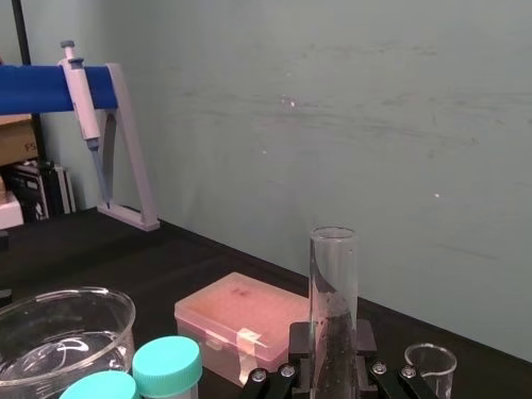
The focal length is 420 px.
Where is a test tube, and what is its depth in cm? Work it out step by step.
Location: (167, 363)
Edge pixels: (137, 385), (196, 385)
Size in the image = 196 − 137 = 59 px
True size ≈ 2.9 cm
Distance = focal length × true size / size in the image = 420 × 2.9 / 59 = 20.6 cm
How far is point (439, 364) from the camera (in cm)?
33.7
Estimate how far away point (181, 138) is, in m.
1.140
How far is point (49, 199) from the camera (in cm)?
112.9
